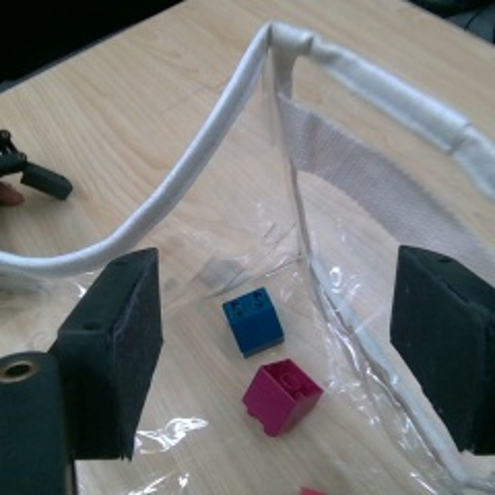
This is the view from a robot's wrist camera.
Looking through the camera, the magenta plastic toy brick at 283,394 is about 26 cm away.
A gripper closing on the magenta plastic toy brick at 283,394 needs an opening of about 4 cm.
